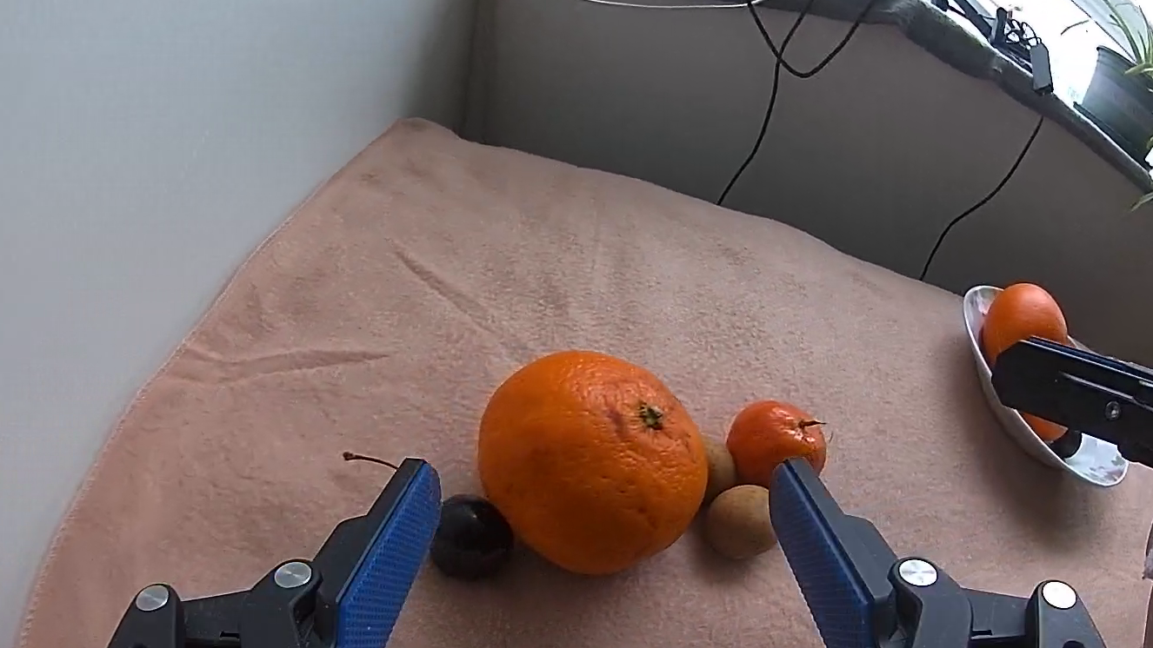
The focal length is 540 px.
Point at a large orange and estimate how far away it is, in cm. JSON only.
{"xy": [594, 462], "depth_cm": 13.8}
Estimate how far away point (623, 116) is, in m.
0.459
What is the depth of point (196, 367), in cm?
16.9
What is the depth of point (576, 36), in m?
0.418
